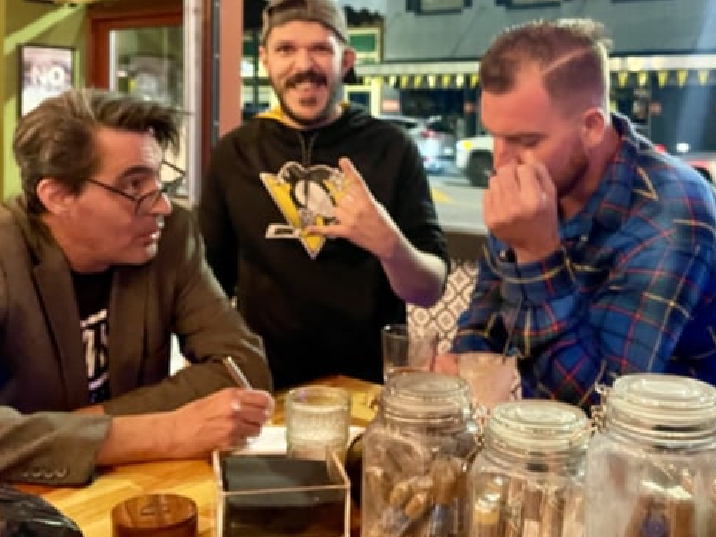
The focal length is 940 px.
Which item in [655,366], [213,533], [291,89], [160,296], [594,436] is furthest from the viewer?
[291,89]

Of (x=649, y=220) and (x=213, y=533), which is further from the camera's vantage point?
(x=649, y=220)

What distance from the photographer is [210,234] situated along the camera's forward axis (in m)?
2.32

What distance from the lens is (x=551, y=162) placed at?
156 cm

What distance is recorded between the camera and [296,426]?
131cm

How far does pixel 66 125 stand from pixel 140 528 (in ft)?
2.74

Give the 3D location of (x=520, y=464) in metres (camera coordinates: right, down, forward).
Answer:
(0.15, 0.19, 0.88)

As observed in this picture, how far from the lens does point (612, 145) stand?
5.18 feet

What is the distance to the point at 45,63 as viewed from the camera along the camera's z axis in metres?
3.90

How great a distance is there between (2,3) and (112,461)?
303 centimetres

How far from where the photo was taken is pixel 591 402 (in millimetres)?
1454

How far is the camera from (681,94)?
8.78ft

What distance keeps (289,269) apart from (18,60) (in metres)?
2.23

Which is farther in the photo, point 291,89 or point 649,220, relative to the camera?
point 291,89

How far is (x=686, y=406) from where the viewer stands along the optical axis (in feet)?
2.62

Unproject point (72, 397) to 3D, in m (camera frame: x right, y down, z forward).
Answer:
(-0.49, 0.22, 1.63)

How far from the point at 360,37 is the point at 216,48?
691 millimetres

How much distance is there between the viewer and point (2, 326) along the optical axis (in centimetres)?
156

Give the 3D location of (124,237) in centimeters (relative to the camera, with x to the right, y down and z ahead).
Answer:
(-40, -5, 164)

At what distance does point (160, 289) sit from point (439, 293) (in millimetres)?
694

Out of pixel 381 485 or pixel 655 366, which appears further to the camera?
pixel 655 366

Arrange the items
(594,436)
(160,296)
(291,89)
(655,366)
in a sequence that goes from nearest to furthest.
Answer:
(594,436) < (655,366) < (160,296) < (291,89)

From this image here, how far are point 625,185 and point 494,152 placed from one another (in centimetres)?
24
